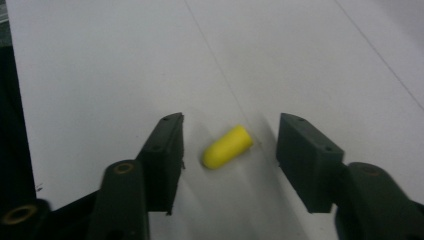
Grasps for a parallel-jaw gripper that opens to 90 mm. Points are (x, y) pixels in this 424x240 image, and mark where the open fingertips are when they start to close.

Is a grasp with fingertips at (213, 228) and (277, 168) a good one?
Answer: No

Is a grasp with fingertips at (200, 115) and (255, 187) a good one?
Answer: Yes

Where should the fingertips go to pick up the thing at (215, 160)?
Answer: [[206, 122], [245, 179]]

